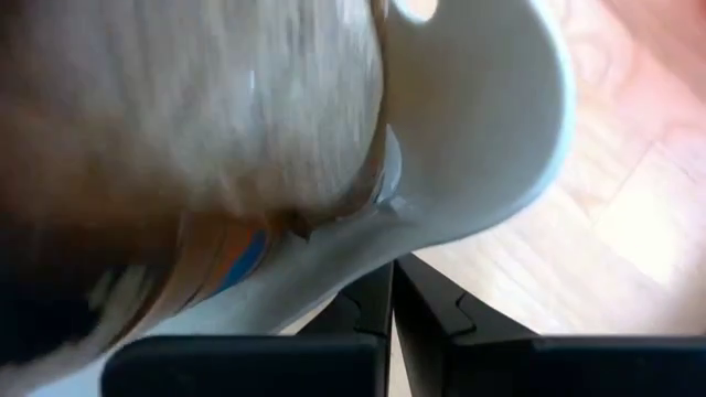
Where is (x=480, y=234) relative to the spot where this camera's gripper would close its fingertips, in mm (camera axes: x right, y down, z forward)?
(38, -5, 28)

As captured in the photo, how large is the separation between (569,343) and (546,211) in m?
0.12

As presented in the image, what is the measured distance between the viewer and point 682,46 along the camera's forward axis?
0.15m

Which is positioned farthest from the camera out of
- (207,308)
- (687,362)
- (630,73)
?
(630,73)

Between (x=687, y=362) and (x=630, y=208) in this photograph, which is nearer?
(x=687, y=362)

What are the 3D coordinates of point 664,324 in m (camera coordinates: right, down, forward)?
(0.123, 0.050, 0.141)

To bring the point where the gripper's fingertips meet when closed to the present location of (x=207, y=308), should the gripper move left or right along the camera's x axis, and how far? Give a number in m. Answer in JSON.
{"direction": "left", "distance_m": 0.062}

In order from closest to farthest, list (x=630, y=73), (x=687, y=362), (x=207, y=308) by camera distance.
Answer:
1. (x=687, y=362)
2. (x=207, y=308)
3. (x=630, y=73)

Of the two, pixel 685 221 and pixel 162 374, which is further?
pixel 685 221

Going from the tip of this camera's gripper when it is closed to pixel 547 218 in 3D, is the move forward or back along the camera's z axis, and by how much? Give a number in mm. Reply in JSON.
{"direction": "forward", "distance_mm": 30}

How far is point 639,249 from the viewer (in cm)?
14.2

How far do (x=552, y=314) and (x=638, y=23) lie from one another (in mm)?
125

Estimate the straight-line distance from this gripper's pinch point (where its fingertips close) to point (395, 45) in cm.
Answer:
7.5

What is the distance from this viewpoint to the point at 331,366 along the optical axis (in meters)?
0.04

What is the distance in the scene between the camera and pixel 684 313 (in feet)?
0.47

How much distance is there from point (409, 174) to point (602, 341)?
100 millimetres

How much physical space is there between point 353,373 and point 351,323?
0.087 feet

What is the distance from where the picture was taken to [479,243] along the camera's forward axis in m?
0.14

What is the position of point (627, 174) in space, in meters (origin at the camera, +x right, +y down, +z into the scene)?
(0.110, -0.010, 0.143)

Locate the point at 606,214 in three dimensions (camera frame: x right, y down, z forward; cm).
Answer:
(10.0, 0.6, 14.1)

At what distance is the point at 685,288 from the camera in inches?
5.62

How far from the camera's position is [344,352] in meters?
0.03

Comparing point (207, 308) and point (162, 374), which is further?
point (207, 308)

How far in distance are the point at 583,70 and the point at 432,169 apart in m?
0.08

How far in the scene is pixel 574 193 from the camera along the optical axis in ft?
0.46

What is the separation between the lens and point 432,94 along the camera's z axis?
0.13 meters

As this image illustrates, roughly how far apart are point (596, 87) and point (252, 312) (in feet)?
0.52
